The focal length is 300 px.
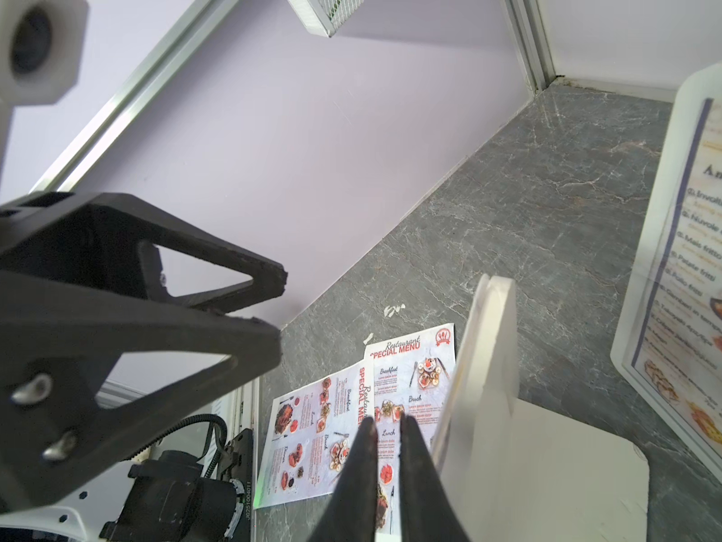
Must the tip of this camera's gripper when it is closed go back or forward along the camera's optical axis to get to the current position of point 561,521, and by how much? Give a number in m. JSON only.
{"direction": "forward", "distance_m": 0.121}

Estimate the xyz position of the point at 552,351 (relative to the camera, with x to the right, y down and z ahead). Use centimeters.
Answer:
(18.4, 7.2, 27.8)

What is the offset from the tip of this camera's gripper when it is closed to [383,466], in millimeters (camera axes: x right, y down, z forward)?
(17, 149, 237)

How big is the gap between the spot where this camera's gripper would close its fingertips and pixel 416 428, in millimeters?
10

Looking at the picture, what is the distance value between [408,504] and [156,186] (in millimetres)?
554

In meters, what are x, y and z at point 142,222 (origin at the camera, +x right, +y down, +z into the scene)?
(-0.097, -0.020, 0.144)

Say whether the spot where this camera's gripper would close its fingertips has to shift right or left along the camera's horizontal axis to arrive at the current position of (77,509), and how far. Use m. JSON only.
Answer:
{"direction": "left", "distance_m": 0.275}

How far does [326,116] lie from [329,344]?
340 millimetres

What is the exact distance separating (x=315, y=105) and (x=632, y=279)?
0.451 m

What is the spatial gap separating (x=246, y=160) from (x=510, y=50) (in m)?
0.467

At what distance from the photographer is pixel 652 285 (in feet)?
0.546

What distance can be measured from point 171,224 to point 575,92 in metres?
0.550

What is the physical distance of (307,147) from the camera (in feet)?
1.640

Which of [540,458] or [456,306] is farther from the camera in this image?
[456,306]

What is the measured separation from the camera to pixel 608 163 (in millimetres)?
336

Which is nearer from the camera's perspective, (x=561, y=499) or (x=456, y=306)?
(x=561, y=499)

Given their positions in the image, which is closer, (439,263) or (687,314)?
(687,314)

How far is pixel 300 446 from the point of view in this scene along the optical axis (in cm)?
42.8

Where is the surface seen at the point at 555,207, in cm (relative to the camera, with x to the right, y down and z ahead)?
(24.0, -7.3, 35.3)

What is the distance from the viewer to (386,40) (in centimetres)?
44.5

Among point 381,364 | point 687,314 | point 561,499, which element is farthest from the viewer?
point 381,364

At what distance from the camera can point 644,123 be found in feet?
1.086

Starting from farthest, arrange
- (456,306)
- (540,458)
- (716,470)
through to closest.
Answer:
(456,306), (540,458), (716,470)

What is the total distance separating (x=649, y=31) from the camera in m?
0.324

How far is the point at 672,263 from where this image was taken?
0.149m

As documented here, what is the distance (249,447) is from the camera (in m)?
0.489

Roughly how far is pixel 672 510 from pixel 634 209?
245mm
